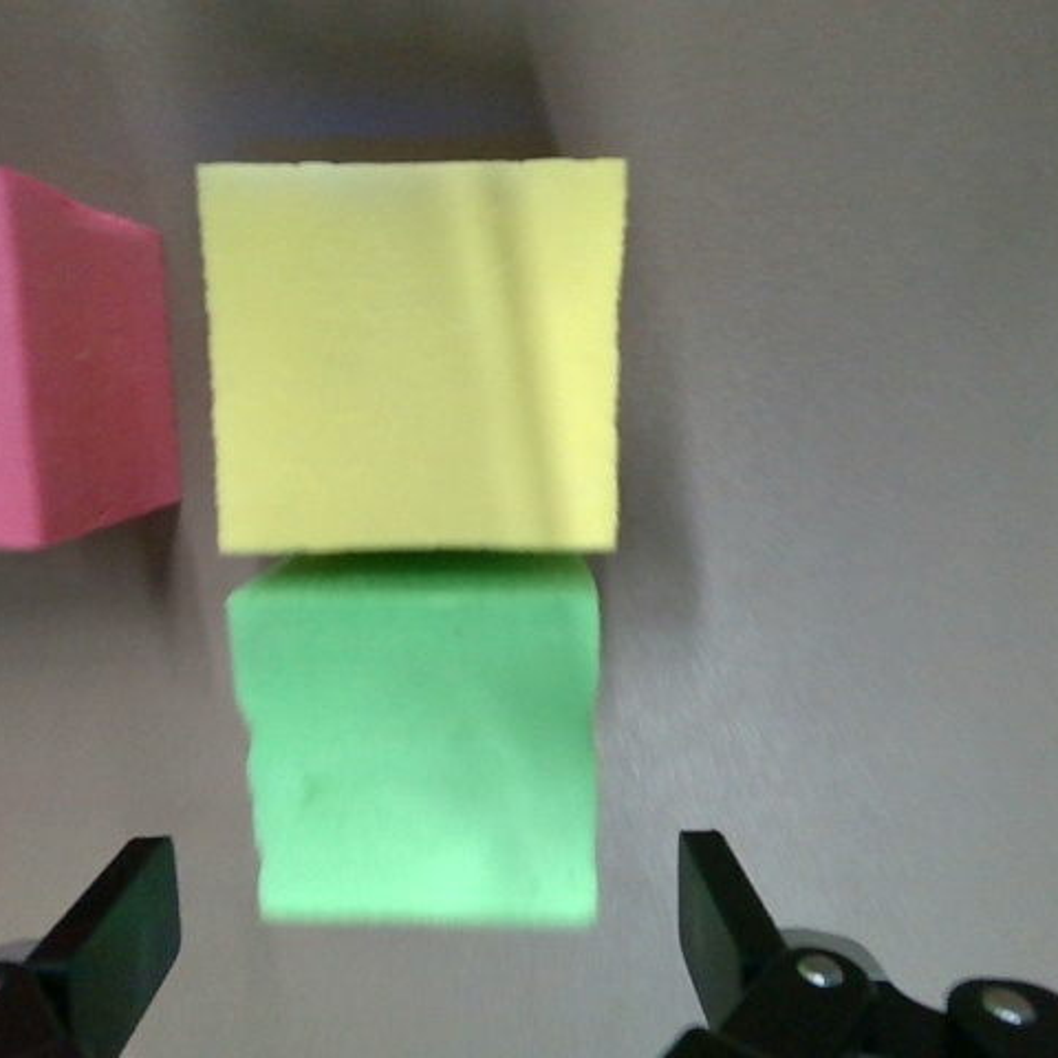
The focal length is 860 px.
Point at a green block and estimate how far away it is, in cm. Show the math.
Location: (419, 739)
Edge pixels: (250, 737), (593, 743)
Size in the image = √((593 - 250)² + (743 - 737)²) = 343 px
True size ≈ 5.5 cm
Depth = focal length × true size / size in the image = 860 × 5.5 / 343 = 13.8 cm
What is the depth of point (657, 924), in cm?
20.9
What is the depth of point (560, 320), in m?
0.124
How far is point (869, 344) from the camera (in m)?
0.181
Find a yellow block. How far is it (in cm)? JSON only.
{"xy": [417, 355], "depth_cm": 12.5}
